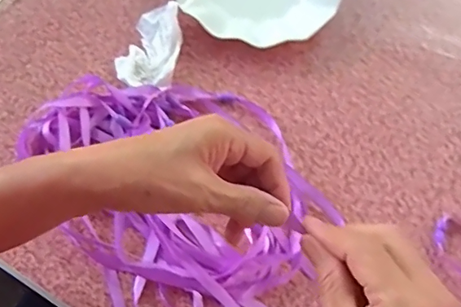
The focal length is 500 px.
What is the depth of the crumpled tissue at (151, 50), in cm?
51.8
